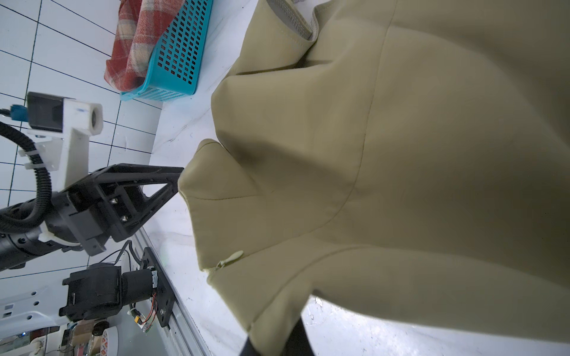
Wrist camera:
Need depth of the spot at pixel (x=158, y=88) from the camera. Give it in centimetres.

Close to 40.9 centimetres.

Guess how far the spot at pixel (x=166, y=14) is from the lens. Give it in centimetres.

The spot at pixel (x=166, y=14) sits about 34.6 centimetres away.

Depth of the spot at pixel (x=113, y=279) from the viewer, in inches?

About 15.3 inches from the camera.

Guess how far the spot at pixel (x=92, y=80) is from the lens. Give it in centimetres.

Maybe 52.8 centimetres.

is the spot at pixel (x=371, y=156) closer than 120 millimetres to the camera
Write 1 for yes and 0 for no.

0

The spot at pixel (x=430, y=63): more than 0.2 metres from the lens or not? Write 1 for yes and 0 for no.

0

